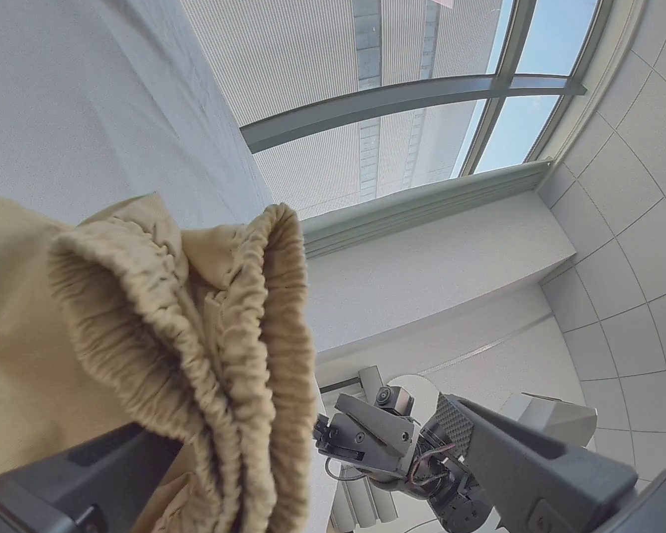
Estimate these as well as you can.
Looking at this photo, what's the depth of the surface at 381,77?
a) 1.20 m
b) 0.67 m
a

How far from the camera would you say the surface at 464,386 is?
a) 2.36 m
b) 1.13 m
a

How much is the distance from the surface at 381,77 to the surface at 399,284?
a) 1.46 m
b) 0.79 m
a

From the camera, how far is the surface at 335,203?
a) 3.70 m
b) 1.87 m
b

Which sits in front relative to the camera, the surface at 399,284 or the surface at 462,94?
a) the surface at 462,94
b) the surface at 399,284
a

Less than 3 m from the camera: is that where the surface at 420,106 is?
a) Yes
b) No
a

